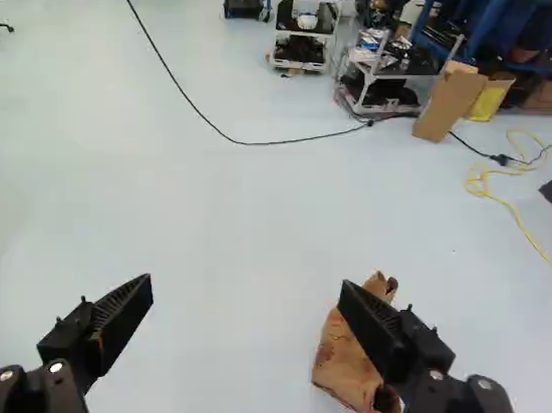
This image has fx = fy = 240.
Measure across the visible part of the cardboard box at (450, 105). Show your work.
Real size ~ 26.7 cm
Edge pixels: (432, 93), (464, 114)
Size in pixels = sqrt((464 - 432)**2 + (114 - 93)**2) = 38 px
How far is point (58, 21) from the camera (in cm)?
346.6
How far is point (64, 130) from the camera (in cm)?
171.8
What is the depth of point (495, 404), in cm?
8.9
